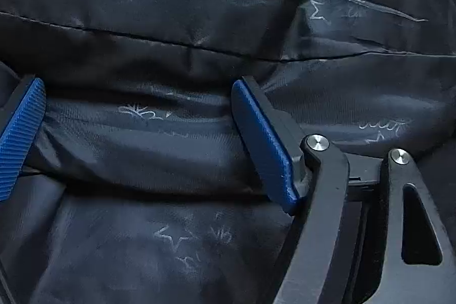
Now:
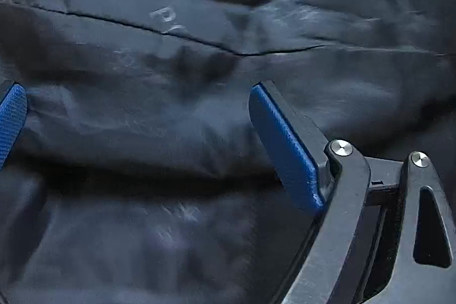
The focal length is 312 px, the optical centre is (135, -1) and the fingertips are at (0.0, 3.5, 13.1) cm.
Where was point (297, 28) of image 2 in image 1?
[341, 28]
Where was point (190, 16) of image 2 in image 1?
[231, 18]
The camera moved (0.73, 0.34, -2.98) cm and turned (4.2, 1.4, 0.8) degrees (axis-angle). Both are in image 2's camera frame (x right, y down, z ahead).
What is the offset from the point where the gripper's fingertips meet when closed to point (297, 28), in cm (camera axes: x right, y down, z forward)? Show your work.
Match in image 1: (341, 28)
Lens distortion: too large to triangulate
Depth ≈ 13.7 cm
Right of the camera ≈ 7.9 cm
Down from the camera ≈ 1.4 cm
Offset = (right, down, depth) − fingertips = (7.9, 1.4, 13.7) − (0.0, 3.5, 13.1) = (7.9, -2.1, 0.6) cm
Would closing now pinch that exact spot? no
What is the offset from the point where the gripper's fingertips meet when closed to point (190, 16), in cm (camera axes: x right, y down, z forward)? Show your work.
Match in image 1: (231, 18)
Lens distortion: small
Corrected for the turn = (231, 18) rotated by (-4.2, -1.4, -0.8) degrees = (224, 40)
Parallax in x = 224 − 190 = 34 px
Pixels from centre = 224 − 135 = 89 px
Depth = (focal length × move right − pixels from centre × move ahead) / parallax = (312 × 0.73 − 89 × (-2.98)) / 34 = (227.76 − (-265.22)) / 34 = 492.98 / 34 = 14.5 cm
Right of the camera = (x − centre x) × depth / focal length = (190 − 135) × 14.5 / 312 = 2.6 cm
Down from the camera = (y − centre y) × depth / focal length = (16 − (-1)) × 14.5 / 312 = 0.8 cm
Offset = (right, down, depth) − fingertips = (2.6, 0.8, 14.5) − (0.0, 3.5, 13.1) = (2.6, -2.7, 1.4) cm
Would closing now pinch that exact spot? no
